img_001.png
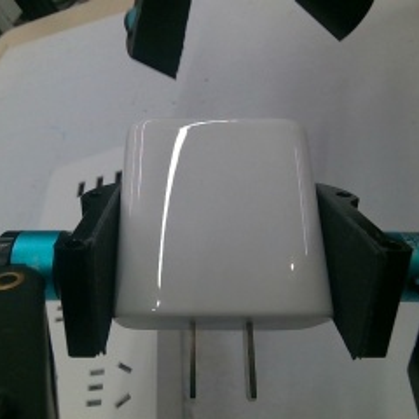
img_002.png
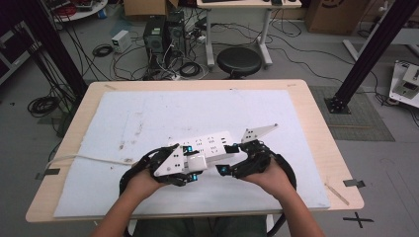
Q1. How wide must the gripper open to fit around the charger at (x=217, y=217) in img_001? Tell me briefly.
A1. About 0.05 m, judging by the image.

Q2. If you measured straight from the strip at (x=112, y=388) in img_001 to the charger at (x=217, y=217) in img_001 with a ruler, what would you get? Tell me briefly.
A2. ~0.11 m

